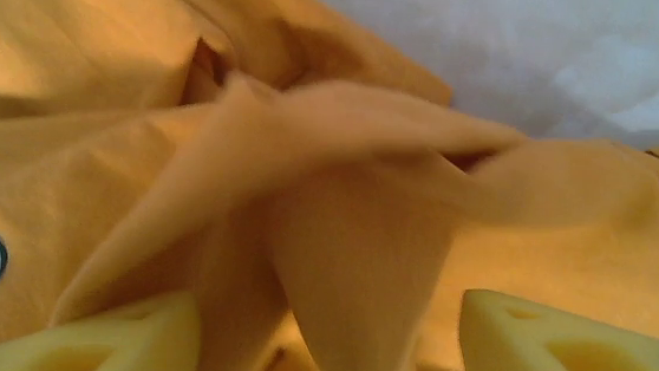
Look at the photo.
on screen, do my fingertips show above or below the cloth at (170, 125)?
below
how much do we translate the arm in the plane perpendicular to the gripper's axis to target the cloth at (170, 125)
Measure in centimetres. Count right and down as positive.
-4.2, -2.2
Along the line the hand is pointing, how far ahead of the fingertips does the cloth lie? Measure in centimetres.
4.3
